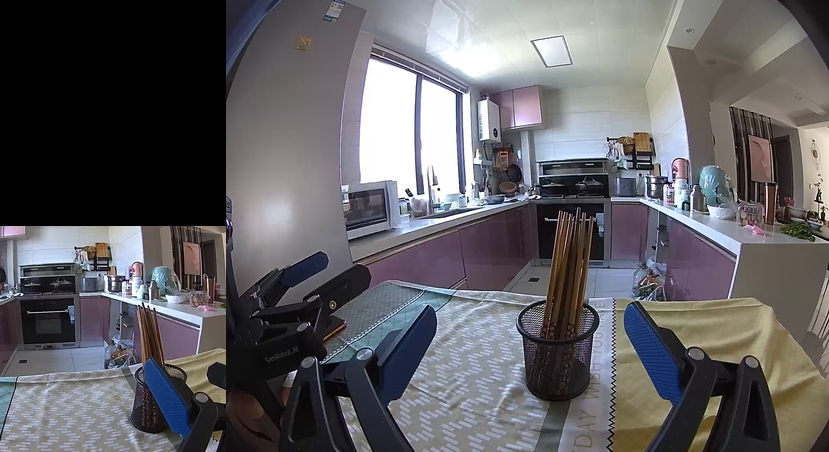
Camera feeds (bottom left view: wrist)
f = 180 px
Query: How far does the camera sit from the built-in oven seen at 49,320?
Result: ~2373 millimeters.
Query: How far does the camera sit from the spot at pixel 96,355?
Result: ~2363 millimeters.
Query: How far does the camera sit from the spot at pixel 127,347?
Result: ~1803 millimeters.
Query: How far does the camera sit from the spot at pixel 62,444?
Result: ~247 millimeters.
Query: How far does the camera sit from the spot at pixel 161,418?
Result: ~273 millimeters.
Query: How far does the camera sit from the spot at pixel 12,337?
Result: ~2130 millimeters.
